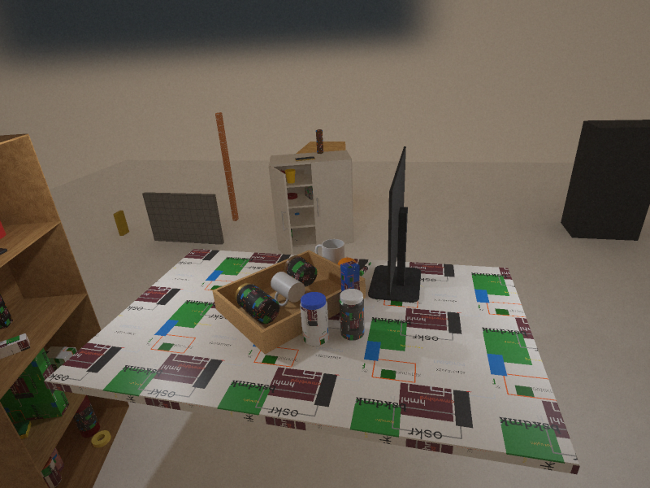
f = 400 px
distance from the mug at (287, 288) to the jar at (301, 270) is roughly 0.082 m
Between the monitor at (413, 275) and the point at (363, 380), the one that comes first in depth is the point at (363, 380).
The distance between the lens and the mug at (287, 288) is 1.266 m.
